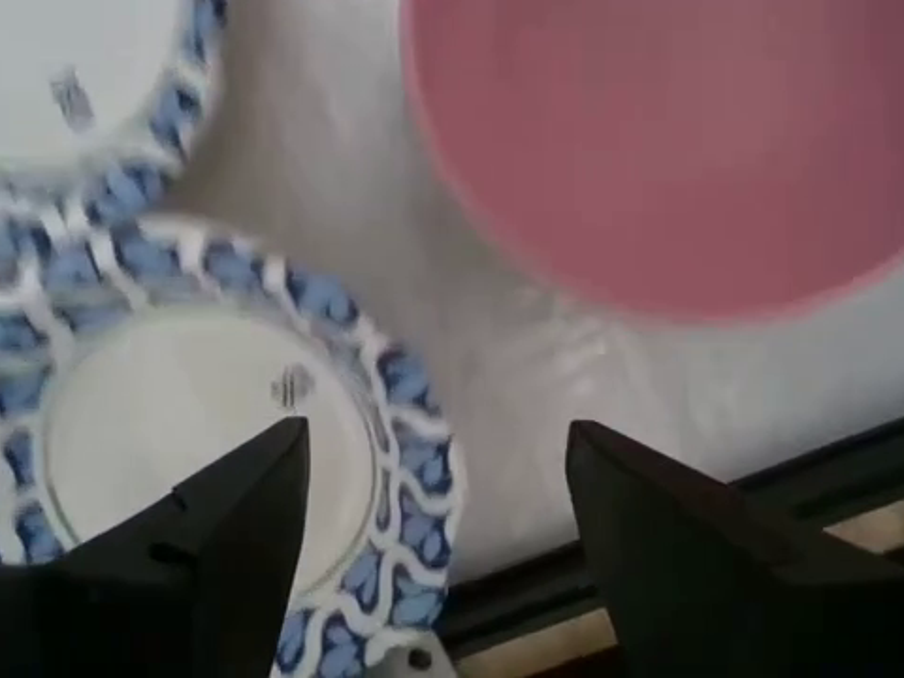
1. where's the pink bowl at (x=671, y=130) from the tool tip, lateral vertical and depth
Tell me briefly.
0.090 metres right, 0.051 metres up and 0.126 metres forward, gripper frame.
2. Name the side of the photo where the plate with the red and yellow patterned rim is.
The patterned plates on the left have blue and white rims, not red and yellow.
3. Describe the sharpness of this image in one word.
blurry
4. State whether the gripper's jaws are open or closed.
open
